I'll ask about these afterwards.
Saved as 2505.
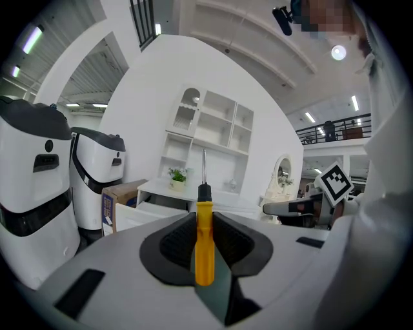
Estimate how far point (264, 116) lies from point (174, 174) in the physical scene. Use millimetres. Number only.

1775

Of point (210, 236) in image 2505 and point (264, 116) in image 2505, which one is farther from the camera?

point (264, 116) in image 2505

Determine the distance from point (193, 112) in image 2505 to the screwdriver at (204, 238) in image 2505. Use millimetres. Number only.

1098

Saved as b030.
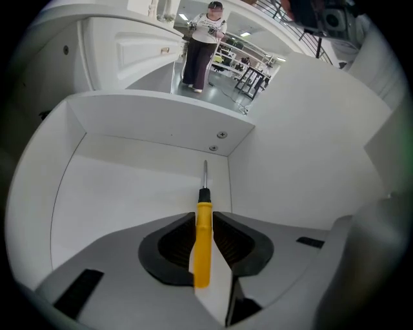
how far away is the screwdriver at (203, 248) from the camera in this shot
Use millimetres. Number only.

92

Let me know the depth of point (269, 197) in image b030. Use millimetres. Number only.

84

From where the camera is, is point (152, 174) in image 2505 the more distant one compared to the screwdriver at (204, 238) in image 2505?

Yes.

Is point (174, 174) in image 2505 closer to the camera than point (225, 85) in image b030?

Yes.

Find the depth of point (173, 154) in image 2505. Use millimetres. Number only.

1178

